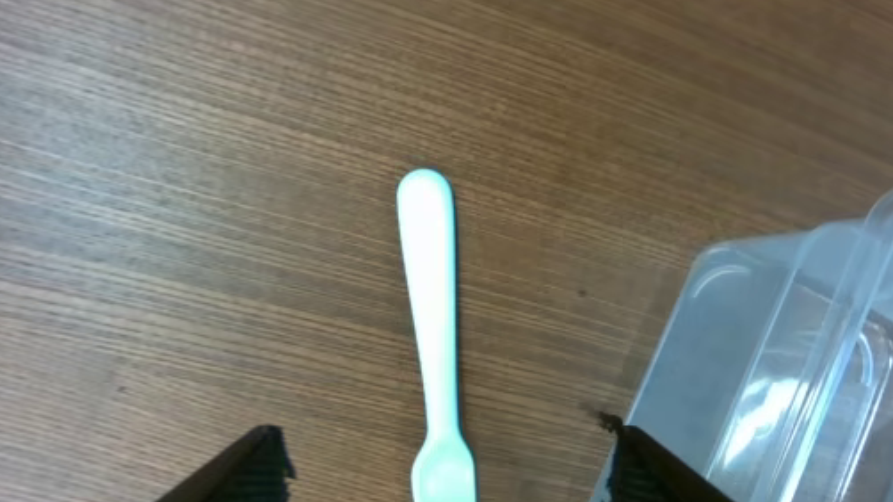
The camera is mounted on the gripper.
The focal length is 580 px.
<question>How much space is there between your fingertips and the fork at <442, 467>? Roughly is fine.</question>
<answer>6 inches</answer>
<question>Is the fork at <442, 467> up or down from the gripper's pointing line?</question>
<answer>down</answer>
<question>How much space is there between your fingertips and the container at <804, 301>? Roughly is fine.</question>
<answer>9 inches</answer>
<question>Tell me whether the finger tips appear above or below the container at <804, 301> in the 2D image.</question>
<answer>below</answer>
